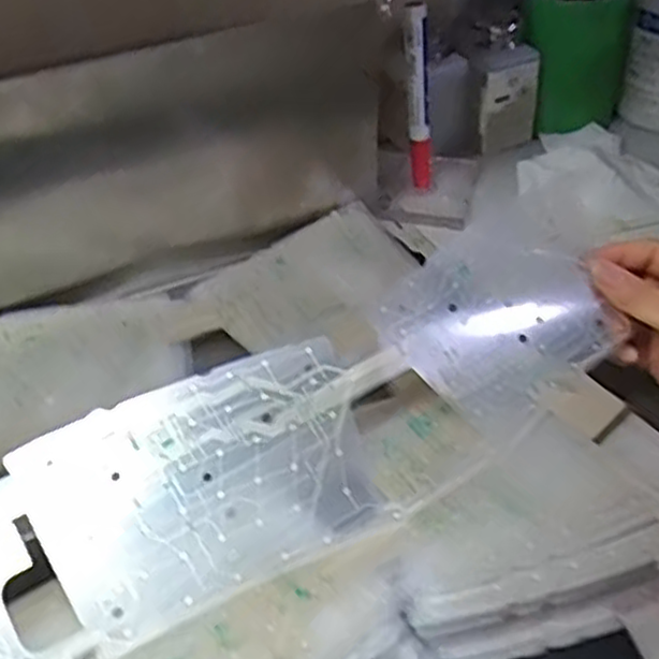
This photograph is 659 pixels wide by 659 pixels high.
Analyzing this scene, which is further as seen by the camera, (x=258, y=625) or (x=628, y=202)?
(x=628, y=202)

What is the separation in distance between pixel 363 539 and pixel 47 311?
27.7 cm

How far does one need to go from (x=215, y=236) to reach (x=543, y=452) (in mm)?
273

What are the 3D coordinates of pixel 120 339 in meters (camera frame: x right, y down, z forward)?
(-0.133, 0.006, 0.499)

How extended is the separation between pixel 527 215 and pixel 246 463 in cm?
32.5

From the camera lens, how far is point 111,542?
1.120ft

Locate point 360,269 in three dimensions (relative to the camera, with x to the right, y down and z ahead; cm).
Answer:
(2.1, -4.1, 53.9)

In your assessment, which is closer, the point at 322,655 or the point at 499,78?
the point at 322,655

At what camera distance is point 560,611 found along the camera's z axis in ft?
1.16

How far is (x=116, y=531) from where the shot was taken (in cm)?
34.4

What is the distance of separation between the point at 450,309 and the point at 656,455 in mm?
121

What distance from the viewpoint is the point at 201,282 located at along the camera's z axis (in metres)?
0.54

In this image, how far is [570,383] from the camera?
1.359 ft

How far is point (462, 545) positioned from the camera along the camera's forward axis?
0.36 meters

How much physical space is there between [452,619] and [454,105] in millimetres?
438

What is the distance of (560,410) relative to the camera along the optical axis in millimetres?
404

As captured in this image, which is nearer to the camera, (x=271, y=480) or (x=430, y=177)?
(x=271, y=480)

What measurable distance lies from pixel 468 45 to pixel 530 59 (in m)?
0.05

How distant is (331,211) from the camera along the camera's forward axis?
1.892ft

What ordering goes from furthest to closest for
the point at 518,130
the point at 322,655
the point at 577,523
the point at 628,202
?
the point at 518,130 → the point at 628,202 → the point at 577,523 → the point at 322,655

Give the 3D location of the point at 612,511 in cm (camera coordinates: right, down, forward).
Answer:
(12.9, 8.3, 36.4)

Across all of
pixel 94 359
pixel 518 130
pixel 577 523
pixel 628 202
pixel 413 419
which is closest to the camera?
pixel 577 523

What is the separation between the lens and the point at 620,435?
39.7 cm
